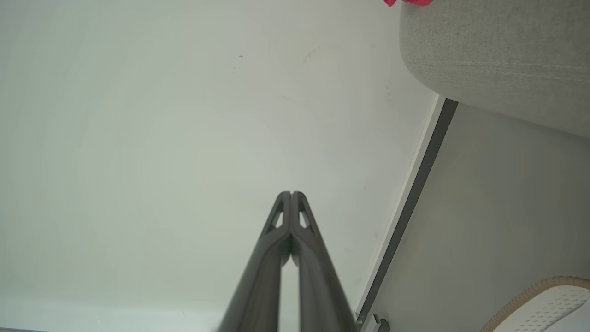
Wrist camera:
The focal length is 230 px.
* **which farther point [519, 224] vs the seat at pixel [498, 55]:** point [519, 224]
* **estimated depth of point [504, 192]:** 48.2 centimetres
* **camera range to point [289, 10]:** 49.4 centimetres
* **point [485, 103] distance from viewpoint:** 24.8 centimetres
